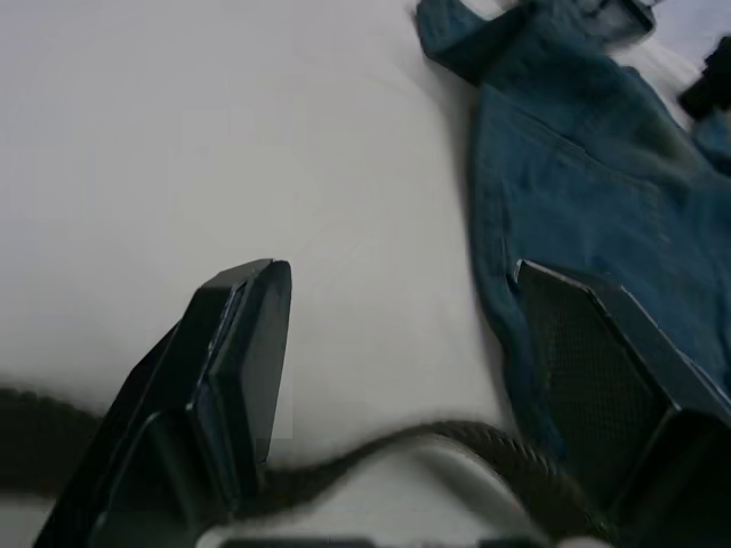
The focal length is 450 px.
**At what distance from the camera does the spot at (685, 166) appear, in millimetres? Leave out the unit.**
341

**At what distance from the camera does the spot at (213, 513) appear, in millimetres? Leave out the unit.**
65

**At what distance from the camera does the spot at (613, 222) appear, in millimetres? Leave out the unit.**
265

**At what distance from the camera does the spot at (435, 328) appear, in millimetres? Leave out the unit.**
176

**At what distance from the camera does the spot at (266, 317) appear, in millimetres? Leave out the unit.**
72

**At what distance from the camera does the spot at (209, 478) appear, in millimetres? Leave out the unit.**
61

